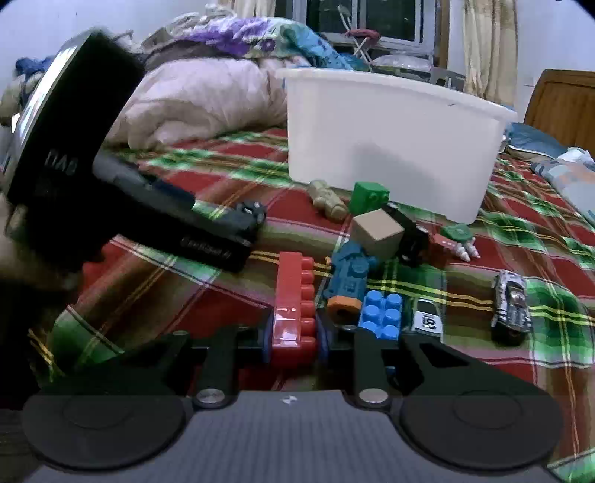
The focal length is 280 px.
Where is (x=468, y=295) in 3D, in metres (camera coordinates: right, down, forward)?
(0.130, 0.034, 0.174)

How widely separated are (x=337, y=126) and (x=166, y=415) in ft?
0.970

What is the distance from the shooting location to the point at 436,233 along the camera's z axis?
0.838ft

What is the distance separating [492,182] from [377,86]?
35.7 centimetres

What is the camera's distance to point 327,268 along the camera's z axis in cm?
20.3

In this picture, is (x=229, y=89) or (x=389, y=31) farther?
(x=389, y=31)

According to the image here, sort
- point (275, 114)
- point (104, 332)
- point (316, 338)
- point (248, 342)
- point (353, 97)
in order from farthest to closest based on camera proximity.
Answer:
point (275, 114), point (353, 97), point (104, 332), point (316, 338), point (248, 342)

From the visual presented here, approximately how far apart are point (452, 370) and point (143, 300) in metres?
0.187

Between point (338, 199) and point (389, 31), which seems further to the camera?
point (389, 31)

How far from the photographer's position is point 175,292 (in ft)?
0.600

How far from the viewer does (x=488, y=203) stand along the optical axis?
33.1 cm

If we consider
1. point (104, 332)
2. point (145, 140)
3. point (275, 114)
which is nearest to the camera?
point (104, 332)

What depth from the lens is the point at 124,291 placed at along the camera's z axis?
179mm

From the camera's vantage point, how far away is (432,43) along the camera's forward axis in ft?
6.045

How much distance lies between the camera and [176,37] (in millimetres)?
476

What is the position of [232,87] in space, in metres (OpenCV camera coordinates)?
(-0.127, -0.341, 0.505)

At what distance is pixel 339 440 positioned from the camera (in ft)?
0.140

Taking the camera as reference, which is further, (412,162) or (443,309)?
(412,162)

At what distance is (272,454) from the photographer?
0.129ft

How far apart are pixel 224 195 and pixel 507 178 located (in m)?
0.586

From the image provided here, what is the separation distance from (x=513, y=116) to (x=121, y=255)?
39.3 centimetres

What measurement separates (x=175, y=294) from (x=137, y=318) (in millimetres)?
33

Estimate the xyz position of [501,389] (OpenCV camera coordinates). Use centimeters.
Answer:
(5.2, 3.5, 4.7)
